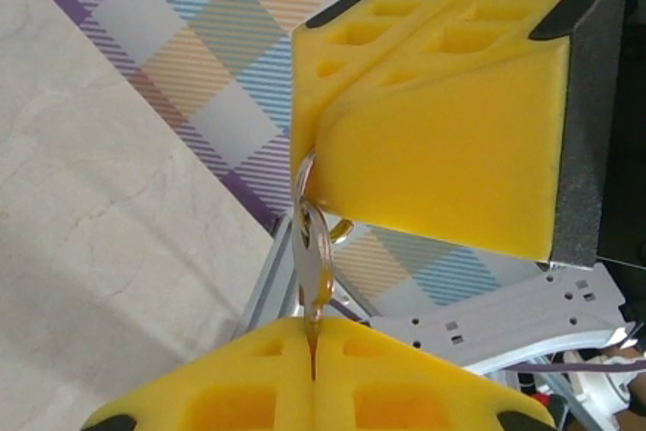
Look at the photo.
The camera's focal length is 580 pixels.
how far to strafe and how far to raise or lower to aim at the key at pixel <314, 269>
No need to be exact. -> right: 0 mm and up: 21 mm
